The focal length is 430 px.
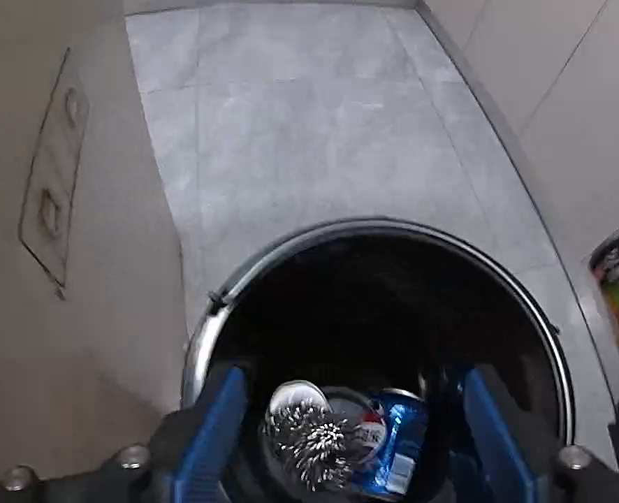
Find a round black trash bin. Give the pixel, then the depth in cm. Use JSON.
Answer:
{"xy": [530, 305], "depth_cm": 26.7}

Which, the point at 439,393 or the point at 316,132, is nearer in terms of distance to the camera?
the point at 439,393

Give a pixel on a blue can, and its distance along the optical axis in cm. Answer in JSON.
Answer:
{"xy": [394, 441], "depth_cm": 33.3}

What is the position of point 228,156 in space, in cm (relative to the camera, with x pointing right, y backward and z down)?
(-23.3, -117.8, -27.0)

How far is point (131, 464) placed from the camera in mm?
73

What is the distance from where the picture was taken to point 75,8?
309mm

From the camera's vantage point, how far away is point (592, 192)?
91.8 cm

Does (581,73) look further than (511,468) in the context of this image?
Yes

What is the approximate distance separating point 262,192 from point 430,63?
0.882m

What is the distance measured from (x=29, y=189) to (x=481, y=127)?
54.73 inches

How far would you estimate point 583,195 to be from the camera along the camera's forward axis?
0.954 m

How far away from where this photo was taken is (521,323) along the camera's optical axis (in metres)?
0.273

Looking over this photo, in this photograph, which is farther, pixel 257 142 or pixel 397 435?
pixel 257 142

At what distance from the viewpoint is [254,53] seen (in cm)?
141.0

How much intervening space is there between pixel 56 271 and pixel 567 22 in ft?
3.939

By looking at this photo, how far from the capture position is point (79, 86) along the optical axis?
347 millimetres

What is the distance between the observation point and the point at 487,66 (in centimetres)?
126.7

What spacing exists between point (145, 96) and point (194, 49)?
0.950 ft

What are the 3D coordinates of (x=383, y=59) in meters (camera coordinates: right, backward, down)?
(0.264, -1.457, -0.716)
